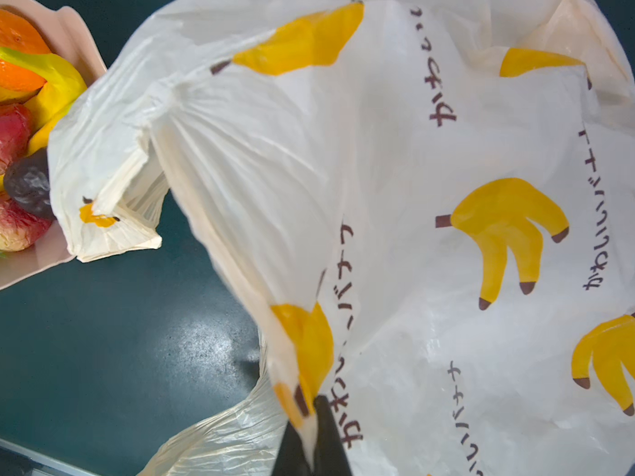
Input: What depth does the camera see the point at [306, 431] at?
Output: about 0.074 metres
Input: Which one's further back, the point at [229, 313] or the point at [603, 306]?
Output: the point at [229, 313]
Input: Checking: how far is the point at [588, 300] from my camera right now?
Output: about 0.179 metres
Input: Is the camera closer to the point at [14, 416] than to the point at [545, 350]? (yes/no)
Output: no
